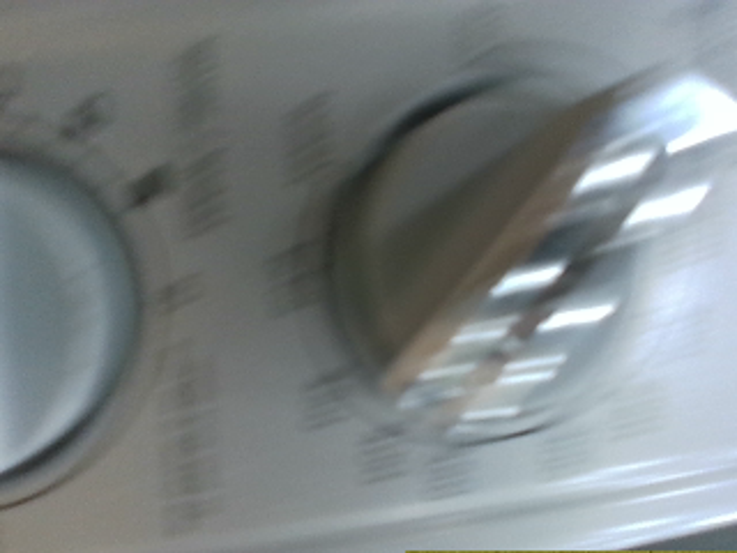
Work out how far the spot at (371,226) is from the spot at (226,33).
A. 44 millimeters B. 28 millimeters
B
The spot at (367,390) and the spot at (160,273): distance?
28 millimeters
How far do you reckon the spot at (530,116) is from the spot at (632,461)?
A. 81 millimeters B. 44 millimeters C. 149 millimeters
B
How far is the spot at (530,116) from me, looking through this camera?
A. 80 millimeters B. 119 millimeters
A
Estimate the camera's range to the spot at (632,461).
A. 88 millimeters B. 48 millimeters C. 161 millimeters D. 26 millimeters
A
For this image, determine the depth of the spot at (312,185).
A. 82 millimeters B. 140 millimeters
A
